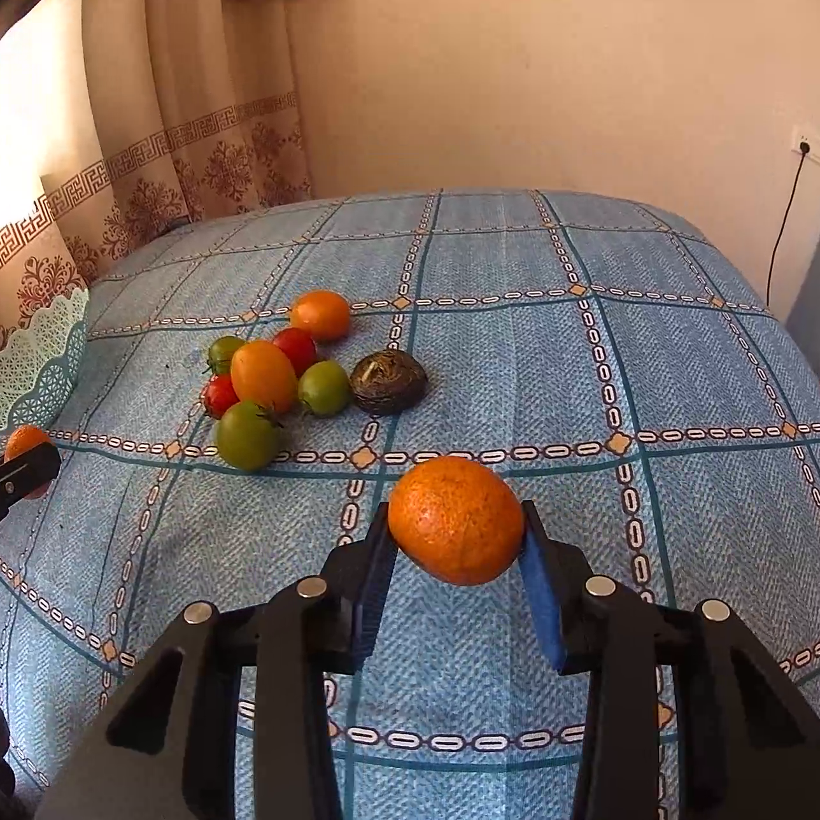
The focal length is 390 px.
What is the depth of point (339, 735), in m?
0.11
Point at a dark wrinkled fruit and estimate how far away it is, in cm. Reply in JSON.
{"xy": [387, 381], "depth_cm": 19.5}
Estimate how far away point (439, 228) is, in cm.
36.0
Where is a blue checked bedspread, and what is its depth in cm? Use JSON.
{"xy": [592, 347], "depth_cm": 22.9}
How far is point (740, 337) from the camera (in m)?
0.23
